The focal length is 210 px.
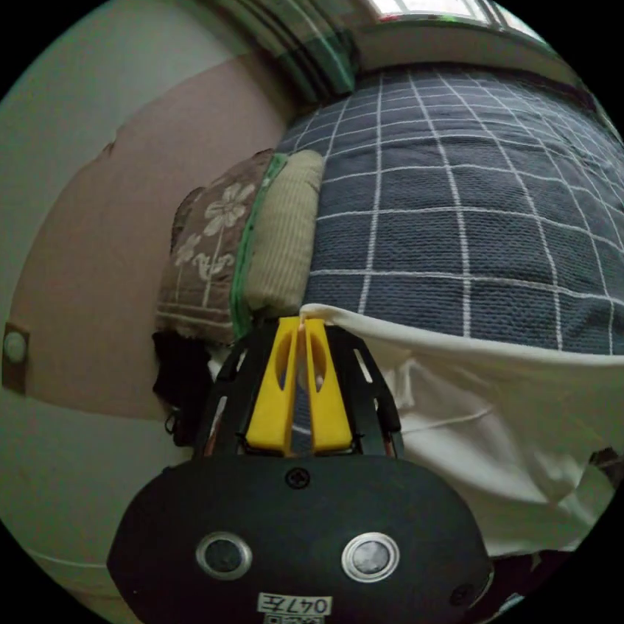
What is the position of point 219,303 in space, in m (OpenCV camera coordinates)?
(-0.184, -0.017, 0.386)

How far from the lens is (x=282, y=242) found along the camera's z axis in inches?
15.39

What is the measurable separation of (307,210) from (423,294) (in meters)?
0.299

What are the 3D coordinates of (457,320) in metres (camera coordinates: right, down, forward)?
(0.237, 0.013, 0.291)

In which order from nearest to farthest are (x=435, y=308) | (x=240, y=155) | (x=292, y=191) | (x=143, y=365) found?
1. (x=435, y=308)
2. (x=292, y=191)
3. (x=143, y=365)
4. (x=240, y=155)

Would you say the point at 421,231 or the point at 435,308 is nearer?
the point at 435,308

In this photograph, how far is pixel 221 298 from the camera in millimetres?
386

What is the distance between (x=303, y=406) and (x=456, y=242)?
0.420 m

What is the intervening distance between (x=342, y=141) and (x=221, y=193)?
0.494 metres

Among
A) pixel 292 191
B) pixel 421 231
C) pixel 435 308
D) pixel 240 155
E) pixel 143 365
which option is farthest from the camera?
pixel 240 155

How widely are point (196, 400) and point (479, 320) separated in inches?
23.33

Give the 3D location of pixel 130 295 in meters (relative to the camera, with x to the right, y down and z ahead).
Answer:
(-0.528, -0.052, 0.461)

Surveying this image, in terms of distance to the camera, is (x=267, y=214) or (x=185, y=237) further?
(x=185, y=237)

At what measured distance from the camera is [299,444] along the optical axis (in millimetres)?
330

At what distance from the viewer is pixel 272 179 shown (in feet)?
1.473

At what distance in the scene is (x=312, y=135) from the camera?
74.3 centimetres

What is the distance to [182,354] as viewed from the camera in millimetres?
432

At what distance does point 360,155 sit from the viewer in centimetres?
53.9

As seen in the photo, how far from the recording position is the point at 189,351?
16.81 inches

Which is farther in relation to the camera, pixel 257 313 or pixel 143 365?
pixel 143 365

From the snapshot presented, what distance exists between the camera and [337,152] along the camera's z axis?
596 millimetres

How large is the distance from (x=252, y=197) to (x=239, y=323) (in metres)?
0.282

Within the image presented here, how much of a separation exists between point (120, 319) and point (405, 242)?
0.756 metres
